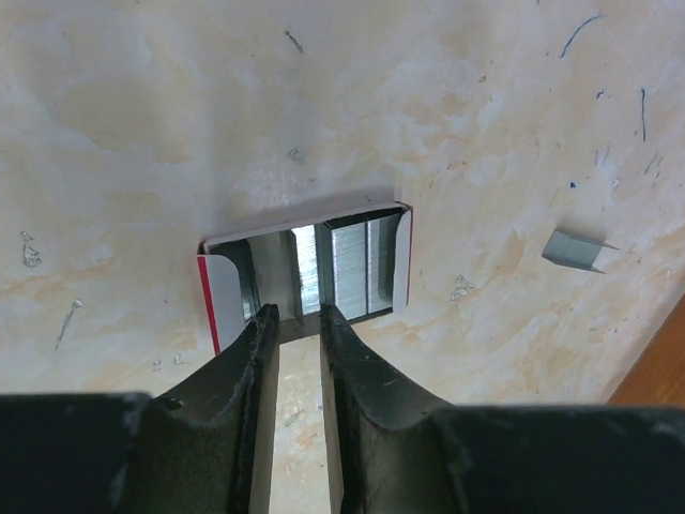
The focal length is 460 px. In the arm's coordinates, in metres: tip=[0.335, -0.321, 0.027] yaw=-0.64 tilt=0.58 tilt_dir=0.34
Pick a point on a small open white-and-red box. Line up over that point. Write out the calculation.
Small open white-and-red box: at (225, 289)
Where the gripper would land: (292, 307)
Error right in the picture ~ -0.023 m
Error up in the picture ~ 0.012 m
Picture right, in the arm's axes = (cos(yaw), sin(yaw)) = (cos(-0.64), sin(-0.64)) = (0.802, -0.597)
Picture up, in the arm's axes = (-sin(yaw), cos(yaw)) = (0.597, 0.802)
Move = error right * picture right + error up * picture up = -0.023 * (0.802, -0.597) + 0.012 * (0.597, 0.802) = (-0.011, 0.023) m
New position = tip + move = (0.335, -0.321) + (-0.011, 0.023) = (0.324, -0.298) m
Distance to move = sqrt((-0.011)**2 + 0.023**2) = 0.025 m
Lined up before moving (within 0.02 m)? 0.025 >= 0.02, so no
